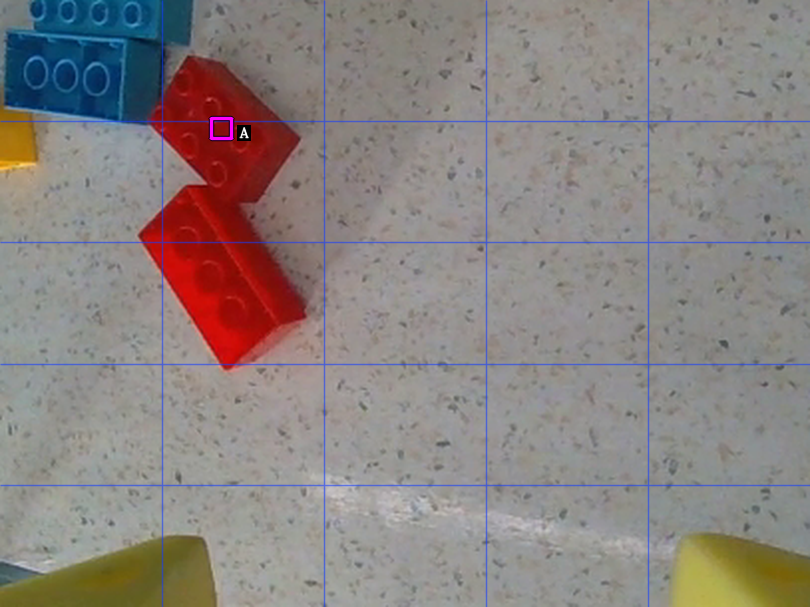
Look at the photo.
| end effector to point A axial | 0.209 meters |
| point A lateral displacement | Left: 0.077 meters |
